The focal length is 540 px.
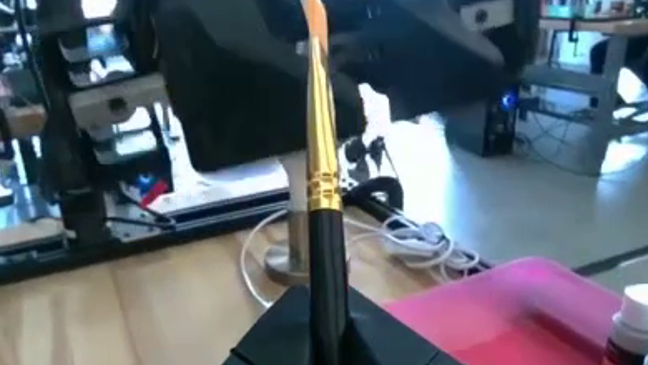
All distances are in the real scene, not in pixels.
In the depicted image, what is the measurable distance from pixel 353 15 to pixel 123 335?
41.7 centimetres

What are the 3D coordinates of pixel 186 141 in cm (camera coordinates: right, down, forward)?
(-4.6, -1.3, 17.8)

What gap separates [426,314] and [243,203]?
386 millimetres

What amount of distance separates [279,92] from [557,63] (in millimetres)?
3803

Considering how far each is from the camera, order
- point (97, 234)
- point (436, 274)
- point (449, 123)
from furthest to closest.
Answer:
point (449, 123) → point (97, 234) → point (436, 274)

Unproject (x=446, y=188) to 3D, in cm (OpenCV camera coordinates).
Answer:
(69.6, 3.9, 319.1)

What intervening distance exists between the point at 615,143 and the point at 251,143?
3989 millimetres

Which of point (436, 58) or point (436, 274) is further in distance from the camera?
point (436, 274)

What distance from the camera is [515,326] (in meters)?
0.505

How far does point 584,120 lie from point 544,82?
33.6 cm

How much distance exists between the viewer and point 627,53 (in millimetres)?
3353

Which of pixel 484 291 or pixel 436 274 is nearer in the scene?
pixel 484 291

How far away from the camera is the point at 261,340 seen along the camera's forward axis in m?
0.077

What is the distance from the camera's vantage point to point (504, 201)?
3.001 m

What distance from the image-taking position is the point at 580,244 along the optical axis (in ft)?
8.213

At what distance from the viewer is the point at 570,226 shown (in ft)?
8.820

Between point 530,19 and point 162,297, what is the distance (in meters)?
0.469

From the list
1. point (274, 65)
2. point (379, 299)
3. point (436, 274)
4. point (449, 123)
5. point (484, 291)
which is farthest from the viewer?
point (449, 123)

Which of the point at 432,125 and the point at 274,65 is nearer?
the point at 274,65

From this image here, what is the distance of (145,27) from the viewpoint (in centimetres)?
18.2

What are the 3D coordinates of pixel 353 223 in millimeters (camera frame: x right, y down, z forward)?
(37, 55, 726)

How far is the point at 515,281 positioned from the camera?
0.496m

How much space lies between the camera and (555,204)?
2927 millimetres
